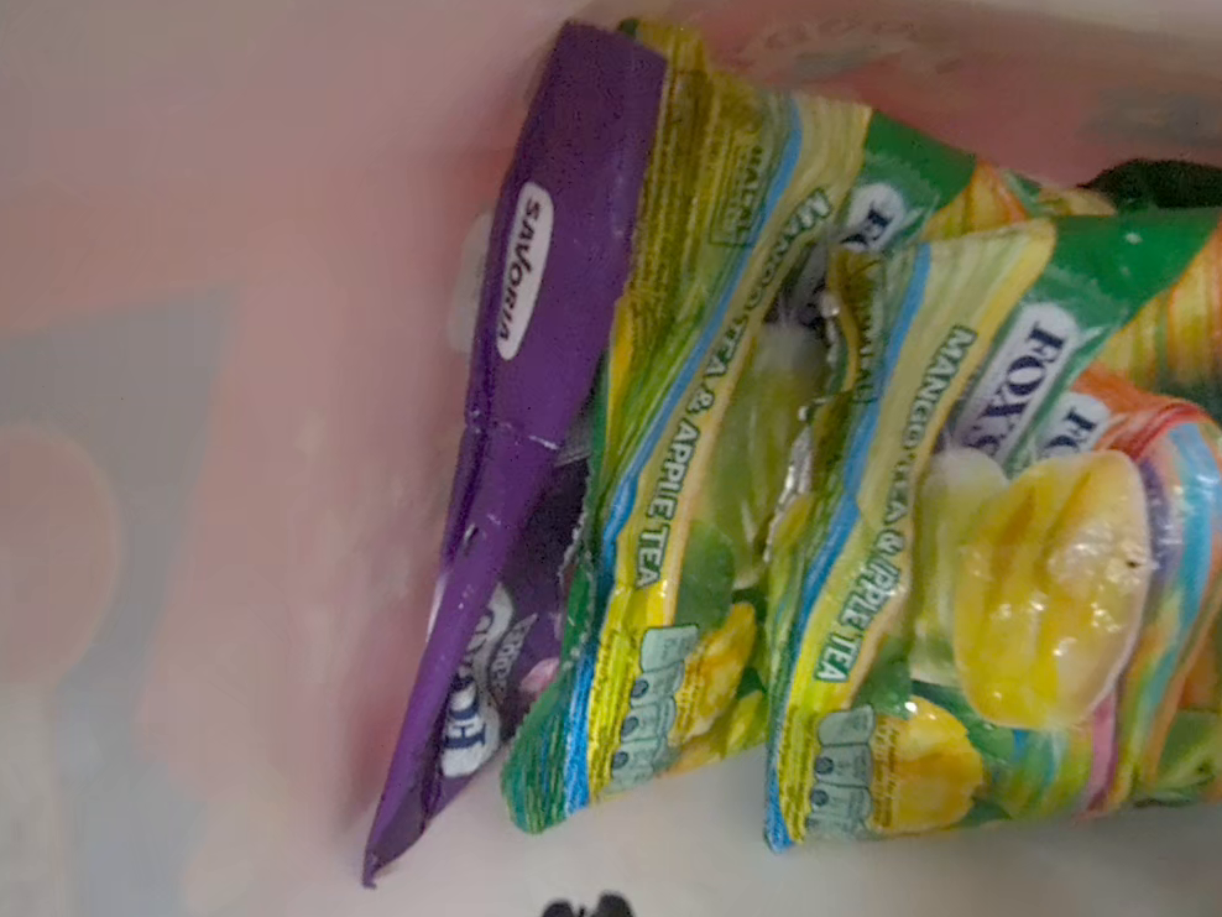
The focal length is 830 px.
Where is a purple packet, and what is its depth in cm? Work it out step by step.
Location: (574, 183)
Edges: (453, 797), (607, 32)
Span in the image = √((607 - 453)² + (797 - 32)²) = 780 px
Physical span ≈ 11.7 cm
Depth = focal length × physical span / span in the image = 830 × 11.7 / 780 = 12.4 cm
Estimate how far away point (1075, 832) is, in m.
0.187
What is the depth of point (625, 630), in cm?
14.1
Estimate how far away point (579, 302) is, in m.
0.118
